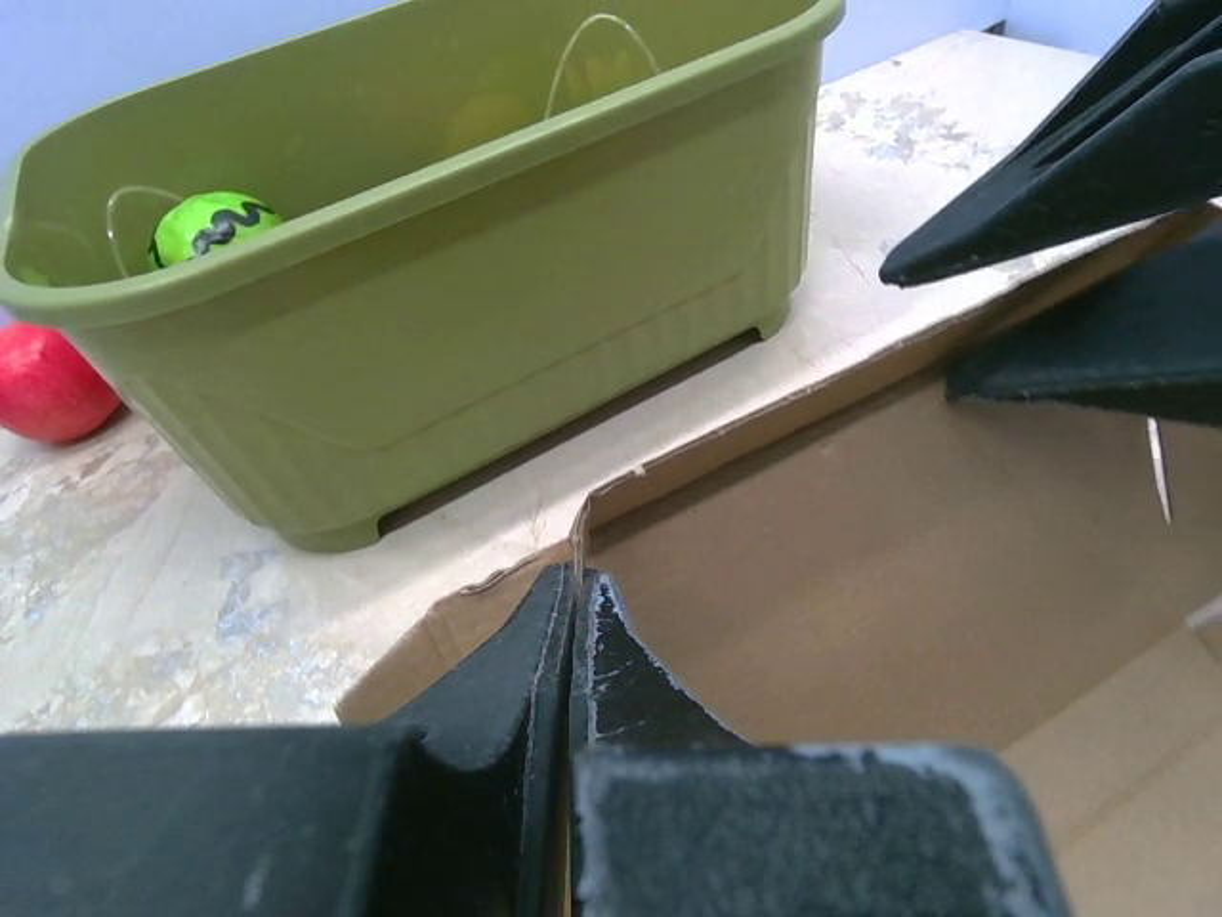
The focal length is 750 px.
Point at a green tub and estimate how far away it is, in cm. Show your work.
Pixel: (531, 220)
Opposite edges: (99, 369), (809, 133)
Span in the image = √((809 − 99)² + (369 − 133)²) = 748 px
Actual span ≈ 31.6 cm
Distance from the camera = focal length × actual span ÷ span in the image = 750 × 31.6 ÷ 748 = 31.7 cm
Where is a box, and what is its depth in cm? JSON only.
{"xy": [875, 562], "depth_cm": 20.4}
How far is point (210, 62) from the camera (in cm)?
45.0
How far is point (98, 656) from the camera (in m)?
0.351
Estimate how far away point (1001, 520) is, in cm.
21.4
